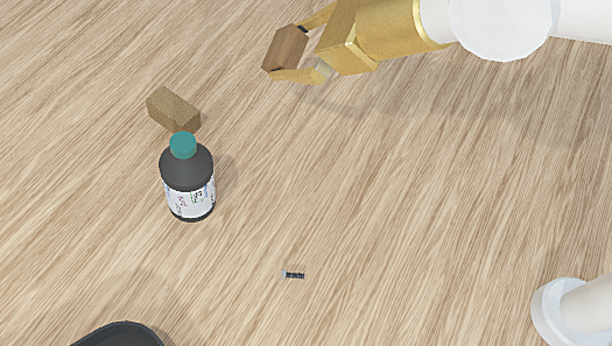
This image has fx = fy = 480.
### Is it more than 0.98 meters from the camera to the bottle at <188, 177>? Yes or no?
No

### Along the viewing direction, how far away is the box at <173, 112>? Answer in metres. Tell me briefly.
Approximately 0.687 meters.

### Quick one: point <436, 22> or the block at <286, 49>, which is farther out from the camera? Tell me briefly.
It's the block at <286, 49>.

